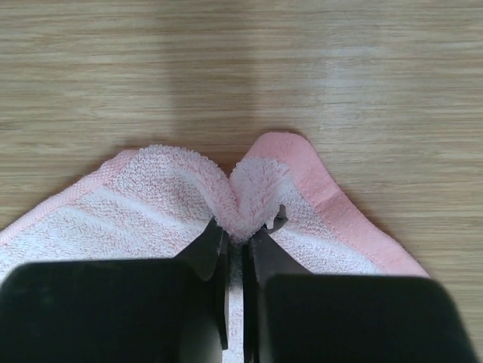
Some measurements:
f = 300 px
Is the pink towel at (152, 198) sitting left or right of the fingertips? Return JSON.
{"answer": "left"}
